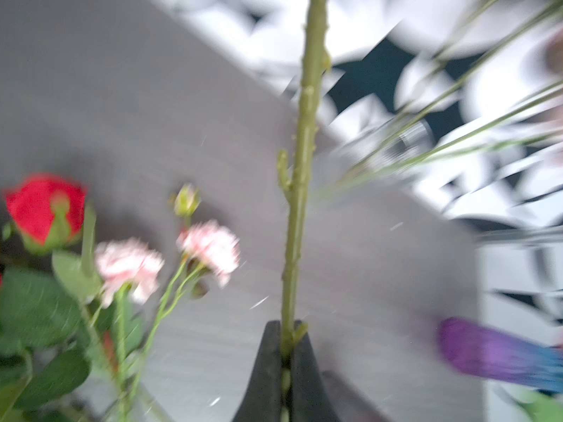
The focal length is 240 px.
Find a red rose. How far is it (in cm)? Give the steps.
Position in the image: (45, 205)
Edge pixels: (36, 175), (64, 245)
Size in the image = sqrt((64 - 36)^2 + (245 - 175)^2) = 75 px
Actual size: about 5.8 cm
Distance = focal length * actual size / size in the image = 240 * 5.8 / 75 = 18.6 cm
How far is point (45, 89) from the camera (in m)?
0.26
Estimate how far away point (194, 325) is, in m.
0.29
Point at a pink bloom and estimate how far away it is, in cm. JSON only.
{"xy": [127, 262], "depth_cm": 22.4}
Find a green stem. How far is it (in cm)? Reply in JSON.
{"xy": [317, 27], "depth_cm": 5.7}
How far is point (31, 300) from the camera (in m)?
0.19
